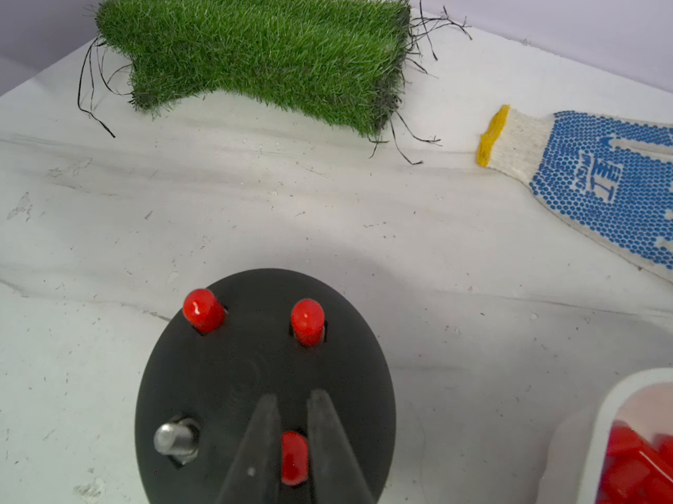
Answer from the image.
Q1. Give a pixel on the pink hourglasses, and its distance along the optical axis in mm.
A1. I can't find the pink hourglasses in this picture.

Q2. fingers to the bare screw how far
A2. 42 mm

